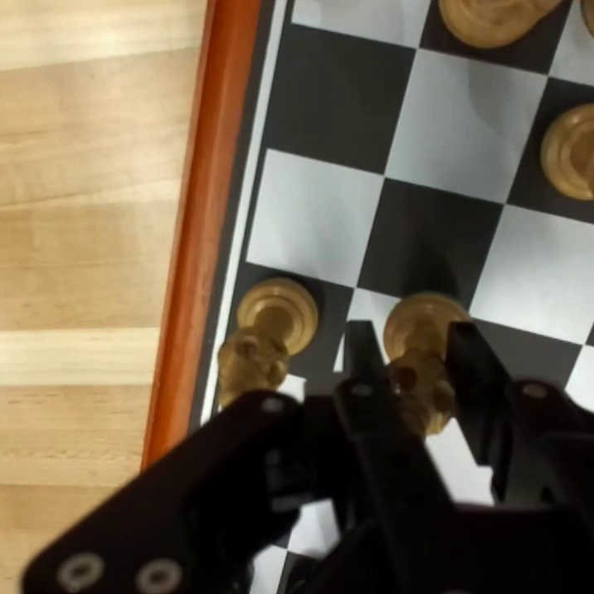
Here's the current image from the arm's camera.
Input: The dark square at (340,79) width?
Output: approximately 0.042 m
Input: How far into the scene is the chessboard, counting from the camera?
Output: approximately 0.204 m
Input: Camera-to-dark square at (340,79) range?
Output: approximately 0.194 m
